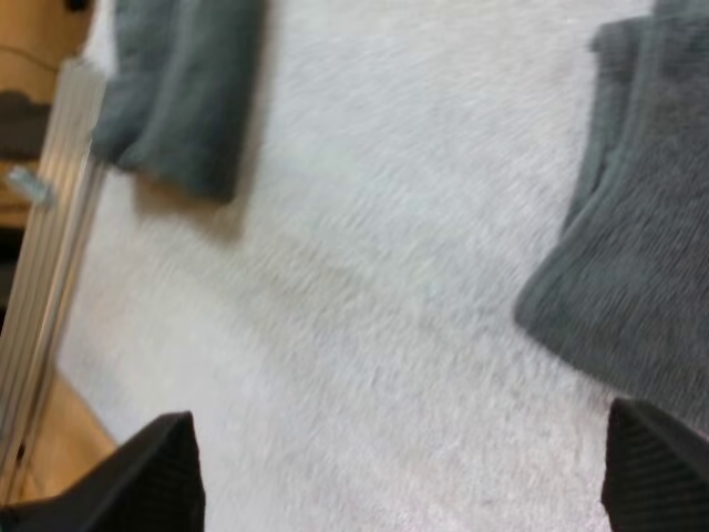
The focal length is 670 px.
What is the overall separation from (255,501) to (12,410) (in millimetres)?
303

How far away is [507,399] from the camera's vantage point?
11.83 inches

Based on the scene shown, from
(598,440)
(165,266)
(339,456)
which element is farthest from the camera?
(165,266)

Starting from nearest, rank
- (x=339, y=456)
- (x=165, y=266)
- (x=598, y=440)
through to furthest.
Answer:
1. (x=598, y=440)
2. (x=339, y=456)
3. (x=165, y=266)

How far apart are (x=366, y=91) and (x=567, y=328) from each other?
0.16m

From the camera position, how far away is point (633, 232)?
261 mm

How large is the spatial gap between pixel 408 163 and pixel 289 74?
0.10 metres

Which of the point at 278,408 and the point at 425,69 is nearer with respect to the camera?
the point at 425,69

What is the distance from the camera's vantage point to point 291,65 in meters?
0.38

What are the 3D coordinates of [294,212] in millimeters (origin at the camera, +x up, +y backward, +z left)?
(37, -383, 39)

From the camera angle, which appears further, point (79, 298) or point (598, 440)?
point (79, 298)

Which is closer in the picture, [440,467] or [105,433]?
[440,467]

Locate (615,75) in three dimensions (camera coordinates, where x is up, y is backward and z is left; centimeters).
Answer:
(7.7, -26.1, -9.7)

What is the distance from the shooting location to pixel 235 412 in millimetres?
424

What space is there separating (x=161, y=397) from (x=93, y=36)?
277 mm

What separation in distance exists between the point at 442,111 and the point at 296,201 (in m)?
0.11

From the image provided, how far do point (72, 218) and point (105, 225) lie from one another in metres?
0.04

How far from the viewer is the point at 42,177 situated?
56.5 centimetres

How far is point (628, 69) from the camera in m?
0.26

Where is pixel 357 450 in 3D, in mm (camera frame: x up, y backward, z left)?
(-93, -360, 3)

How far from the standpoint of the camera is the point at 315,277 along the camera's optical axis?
14.73 inches

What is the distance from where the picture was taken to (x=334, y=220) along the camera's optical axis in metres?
0.36

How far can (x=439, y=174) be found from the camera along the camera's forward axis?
317mm
